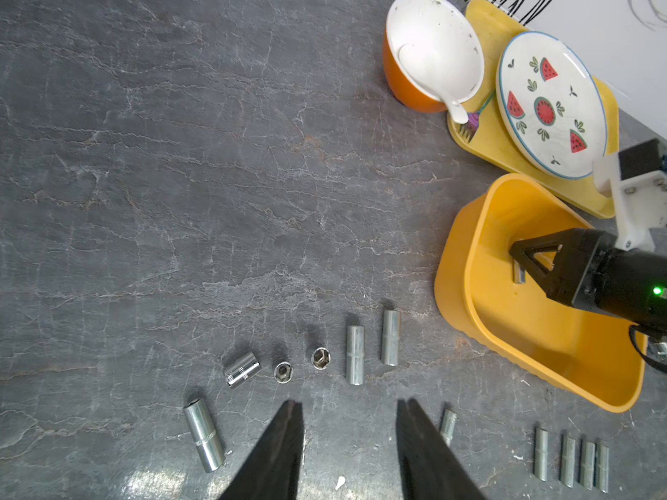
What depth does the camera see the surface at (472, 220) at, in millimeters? 260 millimeters
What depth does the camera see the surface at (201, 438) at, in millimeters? 210 millimeters
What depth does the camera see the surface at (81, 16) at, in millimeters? 249 millimeters
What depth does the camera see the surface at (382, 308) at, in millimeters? 279 millimeters
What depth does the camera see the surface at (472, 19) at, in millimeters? 374 millimeters
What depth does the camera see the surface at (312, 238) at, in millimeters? 271 millimeters
